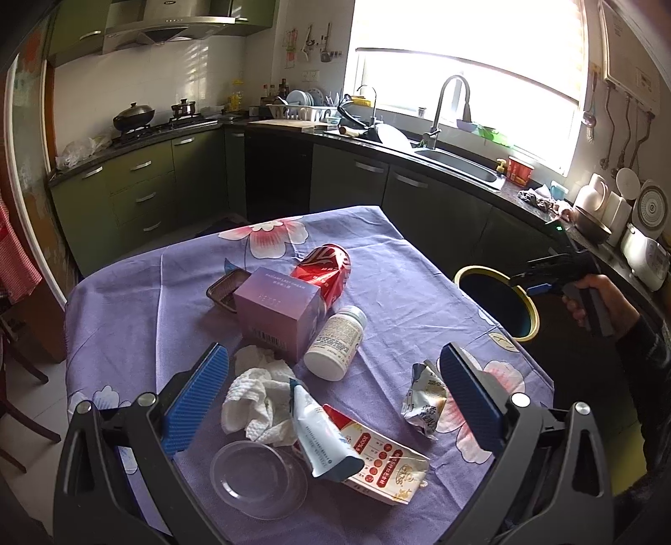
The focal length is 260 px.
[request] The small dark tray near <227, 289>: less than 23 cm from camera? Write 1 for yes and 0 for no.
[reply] 0
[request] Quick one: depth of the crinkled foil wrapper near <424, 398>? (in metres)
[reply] 0.224 m
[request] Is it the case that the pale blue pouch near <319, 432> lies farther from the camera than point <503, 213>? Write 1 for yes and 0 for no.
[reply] 0
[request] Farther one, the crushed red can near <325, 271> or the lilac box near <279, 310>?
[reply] The crushed red can
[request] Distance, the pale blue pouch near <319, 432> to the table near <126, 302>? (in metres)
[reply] 0.344 m
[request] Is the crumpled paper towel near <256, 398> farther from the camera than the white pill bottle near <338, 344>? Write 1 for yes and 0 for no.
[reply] 0
